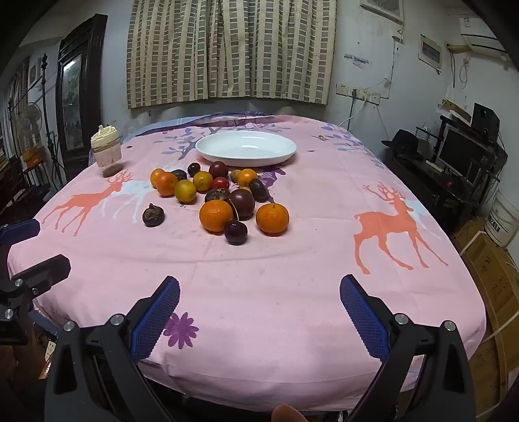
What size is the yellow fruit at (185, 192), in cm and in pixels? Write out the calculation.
Physical size ~ 3.9 cm
Edges: (185, 179), (185, 203)
Size in pixels = 203 - 179 = 24 px
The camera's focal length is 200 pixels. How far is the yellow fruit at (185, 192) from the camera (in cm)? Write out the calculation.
Distance = focal length * physical size / size in pixels = 200 * 3.9 / 24 = 32.5 cm
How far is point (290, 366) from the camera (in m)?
0.129
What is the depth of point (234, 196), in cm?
27.6
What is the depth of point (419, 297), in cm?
17.3
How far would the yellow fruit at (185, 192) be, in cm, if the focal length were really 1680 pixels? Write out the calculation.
Distance = focal length * physical size / size in pixels = 1680 * 3.9 / 24 = 273.0 cm
